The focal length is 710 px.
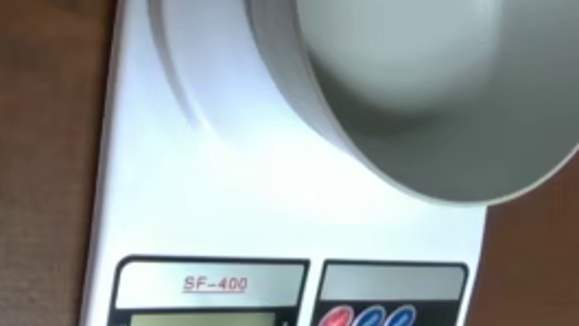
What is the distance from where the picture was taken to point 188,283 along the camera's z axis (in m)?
0.225

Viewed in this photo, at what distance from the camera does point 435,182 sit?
201 mm

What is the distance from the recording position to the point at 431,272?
274 mm

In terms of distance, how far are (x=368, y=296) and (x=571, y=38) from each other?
4.43 inches

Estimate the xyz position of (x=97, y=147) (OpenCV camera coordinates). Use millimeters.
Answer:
(-62, -5, 227)

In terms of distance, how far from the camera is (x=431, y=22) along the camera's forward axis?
238 mm

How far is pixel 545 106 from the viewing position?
0.226 meters

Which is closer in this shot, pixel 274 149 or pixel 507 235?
pixel 274 149

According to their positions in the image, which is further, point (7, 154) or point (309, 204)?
point (309, 204)

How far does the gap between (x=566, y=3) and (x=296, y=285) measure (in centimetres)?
12.8

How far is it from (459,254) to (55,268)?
15.2cm

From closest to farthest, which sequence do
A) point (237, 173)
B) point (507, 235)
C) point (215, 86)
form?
point (215, 86), point (237, 173), point (507, 235)

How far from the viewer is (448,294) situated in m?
0.281

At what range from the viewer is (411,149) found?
0.222 metres

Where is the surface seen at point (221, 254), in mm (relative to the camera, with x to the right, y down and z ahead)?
(-22, 30, 229)

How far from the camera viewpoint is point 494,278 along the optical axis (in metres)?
0.320

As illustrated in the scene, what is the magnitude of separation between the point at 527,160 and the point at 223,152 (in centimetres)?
9.0

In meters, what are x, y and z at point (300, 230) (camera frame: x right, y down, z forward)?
(0.004, 0.023, 0.242)

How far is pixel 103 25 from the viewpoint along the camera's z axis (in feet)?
0.737

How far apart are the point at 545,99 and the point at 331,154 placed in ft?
0.230

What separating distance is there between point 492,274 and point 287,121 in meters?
0.151

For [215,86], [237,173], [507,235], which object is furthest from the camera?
[507,235]
